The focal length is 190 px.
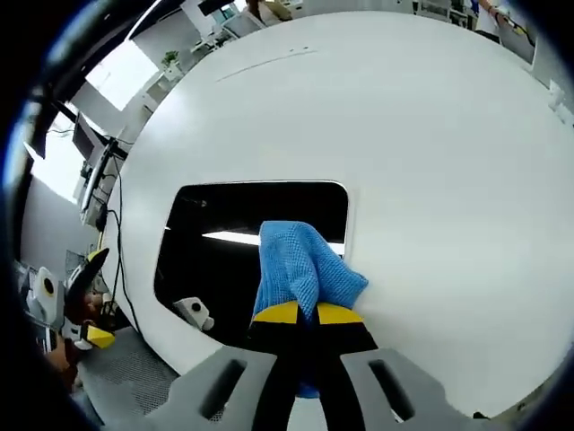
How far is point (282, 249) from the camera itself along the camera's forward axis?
4.59 inches

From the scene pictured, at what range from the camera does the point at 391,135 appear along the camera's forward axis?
0.502 ft

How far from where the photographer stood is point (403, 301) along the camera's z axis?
109mm

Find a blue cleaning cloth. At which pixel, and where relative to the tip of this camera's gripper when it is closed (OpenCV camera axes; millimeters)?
[300,269], offset (-9, -26, -22)

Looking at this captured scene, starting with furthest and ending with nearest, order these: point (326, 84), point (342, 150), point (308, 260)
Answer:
point (326, 84), point (342, 150), point (308, 260)

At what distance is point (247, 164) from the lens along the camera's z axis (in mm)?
196

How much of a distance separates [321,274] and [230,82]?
1.384 feet

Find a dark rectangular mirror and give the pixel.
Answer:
(242, 247)

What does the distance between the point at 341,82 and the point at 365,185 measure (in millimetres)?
168

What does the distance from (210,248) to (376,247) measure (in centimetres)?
15.0

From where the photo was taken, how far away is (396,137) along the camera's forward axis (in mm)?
150

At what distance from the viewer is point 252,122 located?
223 millimetres

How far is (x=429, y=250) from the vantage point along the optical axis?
114 millimetres

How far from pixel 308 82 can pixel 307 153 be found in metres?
0.14

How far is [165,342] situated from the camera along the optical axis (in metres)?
0.16

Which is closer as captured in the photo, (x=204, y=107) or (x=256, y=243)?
(x=256, y=243)

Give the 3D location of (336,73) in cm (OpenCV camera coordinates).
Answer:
(5.9, -21.5, 21.4)

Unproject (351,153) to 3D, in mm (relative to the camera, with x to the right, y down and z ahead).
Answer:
(49, -59, 160)

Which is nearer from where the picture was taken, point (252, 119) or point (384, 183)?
point (384, 183)
